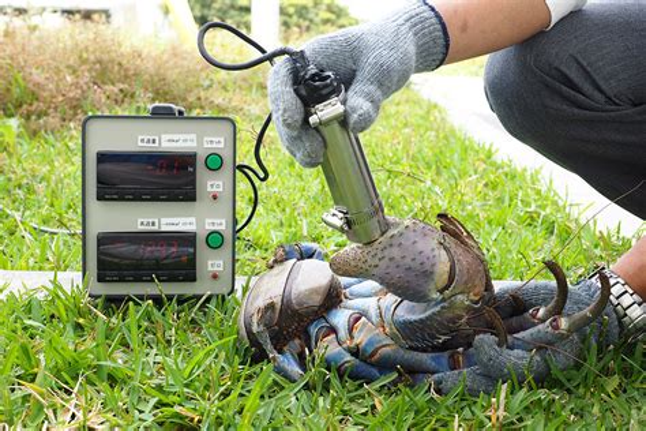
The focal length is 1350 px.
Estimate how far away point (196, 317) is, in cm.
136.0
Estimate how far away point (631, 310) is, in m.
1.27
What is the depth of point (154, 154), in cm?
135.9
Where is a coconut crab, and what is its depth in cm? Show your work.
Pixel: (410, 310)
Opposite edges: (244, 304), (609, 315)
Size in the image = sqrt((609 - 244)**2 + (315 - 304)**2) = 365 px
Physical size ~ 33.0 cm
Depth = focal length * physical size / size in the image = 1350 * 33.0 / 365 = 122.1 cm
